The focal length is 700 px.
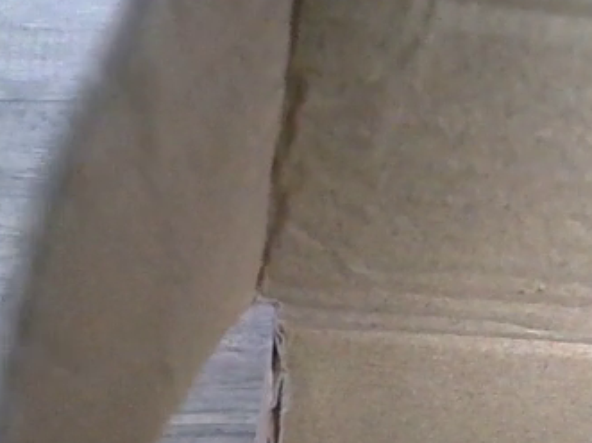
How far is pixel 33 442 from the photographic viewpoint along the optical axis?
0.644 feet

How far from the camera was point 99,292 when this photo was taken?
0.231 metres

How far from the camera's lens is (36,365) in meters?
0.211

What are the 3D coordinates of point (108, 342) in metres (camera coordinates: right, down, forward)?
(-0.061, 0.039, 0.221)

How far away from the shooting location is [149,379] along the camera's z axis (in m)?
0.217

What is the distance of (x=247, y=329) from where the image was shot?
0.758ft

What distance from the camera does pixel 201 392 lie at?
21.2cm

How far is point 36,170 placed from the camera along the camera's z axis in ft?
0.851

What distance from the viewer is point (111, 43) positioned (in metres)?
0.312

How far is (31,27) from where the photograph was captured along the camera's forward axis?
0.311m

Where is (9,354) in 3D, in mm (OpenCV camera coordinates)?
(-89, 41, 211)
